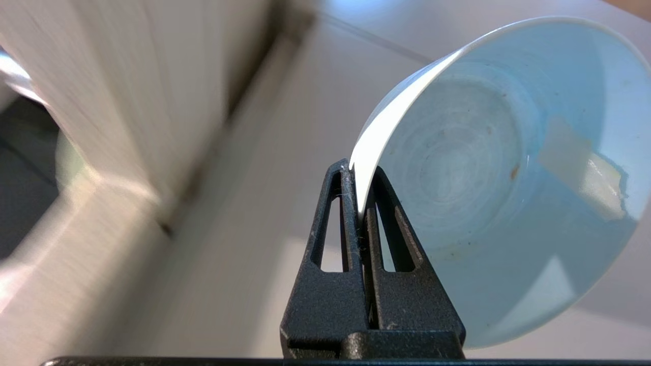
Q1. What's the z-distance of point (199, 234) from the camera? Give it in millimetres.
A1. 217 mm

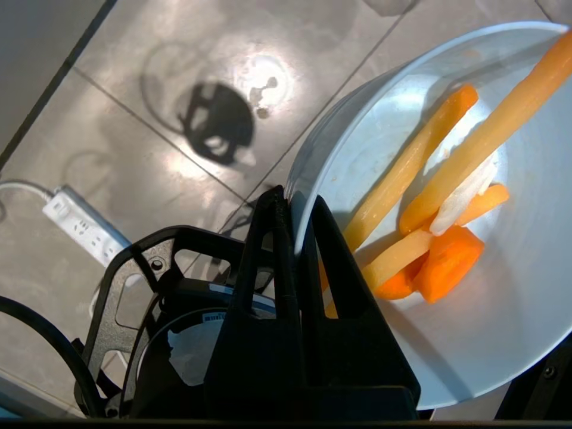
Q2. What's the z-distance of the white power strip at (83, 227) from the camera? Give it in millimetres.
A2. 650 mm

